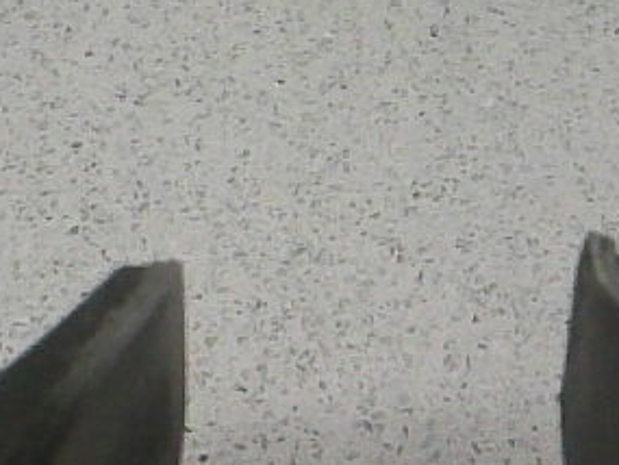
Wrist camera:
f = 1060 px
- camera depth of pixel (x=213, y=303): 31.4 centimetres.
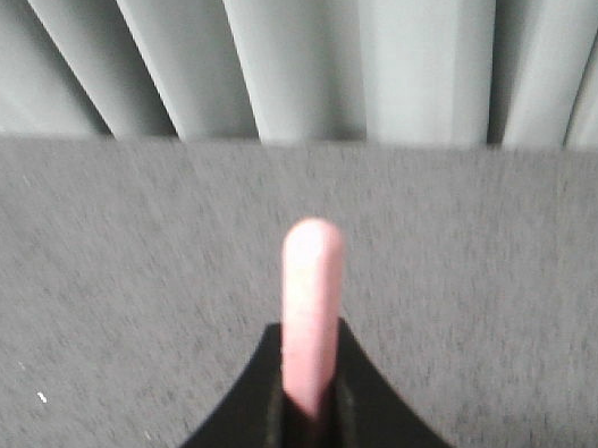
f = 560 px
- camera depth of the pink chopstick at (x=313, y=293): 8.0 centimetres.
